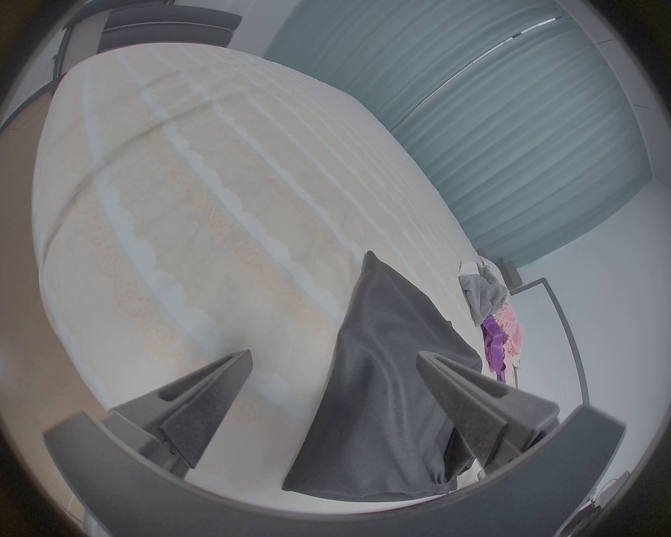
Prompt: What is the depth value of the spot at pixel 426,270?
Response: around 12.2 inches

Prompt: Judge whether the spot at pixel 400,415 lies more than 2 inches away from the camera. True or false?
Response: true

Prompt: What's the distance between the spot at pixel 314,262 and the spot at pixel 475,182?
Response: around 65.3 inches

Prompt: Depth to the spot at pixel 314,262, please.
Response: around 6.2 inches

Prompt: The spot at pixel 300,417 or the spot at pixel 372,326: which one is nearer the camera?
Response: the spot at pixel 300,417

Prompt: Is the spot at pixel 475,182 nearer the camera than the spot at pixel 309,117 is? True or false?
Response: false

